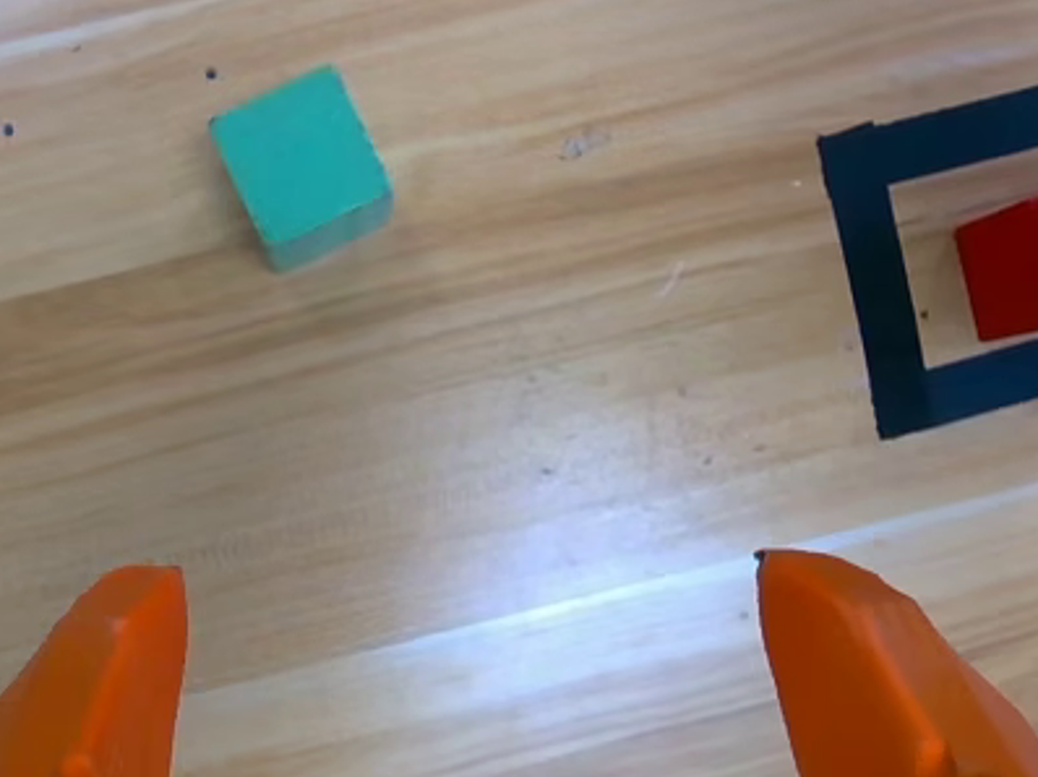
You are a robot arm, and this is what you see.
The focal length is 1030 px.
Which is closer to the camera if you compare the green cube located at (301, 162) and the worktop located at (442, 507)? It looks like the green cube is nearer.
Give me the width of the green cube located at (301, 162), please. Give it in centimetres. I'd estimate 4.2 cm.
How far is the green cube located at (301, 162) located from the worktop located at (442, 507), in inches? It's about 4.6 in.
